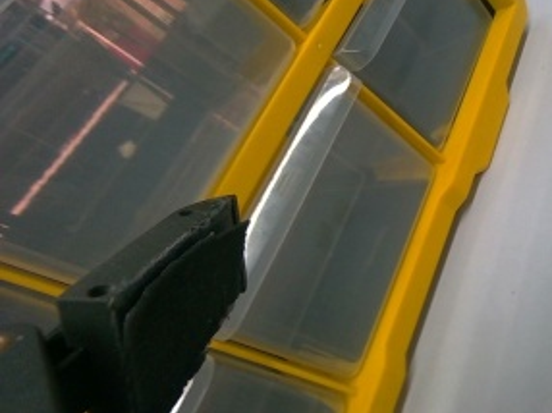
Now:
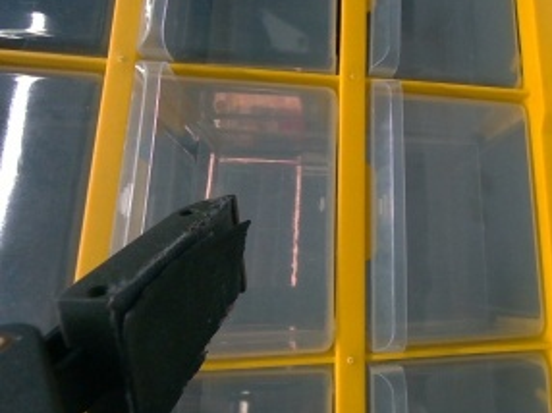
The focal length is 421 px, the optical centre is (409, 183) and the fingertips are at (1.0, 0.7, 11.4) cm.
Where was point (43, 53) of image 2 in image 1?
out of view
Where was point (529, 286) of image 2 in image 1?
[359, 328]
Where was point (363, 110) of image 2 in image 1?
[313, 82]
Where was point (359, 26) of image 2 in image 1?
[350, 9]
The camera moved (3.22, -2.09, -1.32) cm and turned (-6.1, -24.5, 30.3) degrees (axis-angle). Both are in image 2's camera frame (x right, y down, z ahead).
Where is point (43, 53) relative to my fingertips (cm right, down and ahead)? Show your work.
Same point in image 1: out of view, so can't triangulate
Depth by eye: about 17.1 cm
Right of the camera: about -15.1 cm
Down from the camera: about -5.4 cm
Offset = (right, down, depth) - fingertips = (-15.1, -5.4, 17.1) - (1.0, 0.7, 11.4) = (-16.1, -6.1, 5.7) cm
Between the fingers? no
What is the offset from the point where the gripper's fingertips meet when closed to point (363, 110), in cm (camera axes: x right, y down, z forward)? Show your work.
Same point in image 1: (313, 82)
Lens distortion: small
Without the rotation = (313, 82) rotated by (6.1, 24.5, -30.3) degrees = (437, 54)
Disparity in x = 437 - 363 = 74 px
Pixels from centre = 437 - 409 = 28 px
Depth = (focal length * move right - pixels from centre * move ahead) / disparity = (421 * 3.22 - 28 * (-1.32)) / 74 = (1355.62 - (-36.96)) / 74 = 1392.58 / 74 = 18.8 cm
Right of the camera = (x - centre x) * depth / focal length = (363 - 409) * 18.8 / 421 = -2.1 cm
Down from the camera = (y - centre y) * depth / focal length = (110 - 183) * 18.8 / 421 = -3.3 cm
Offset = (right, down, depth) - fingertips = (-2.1, -3.3, 18.8) - (1.0, 0.7, 11.4) = (-3.1, -4.0, 7.4) cm
Between the fingers? no
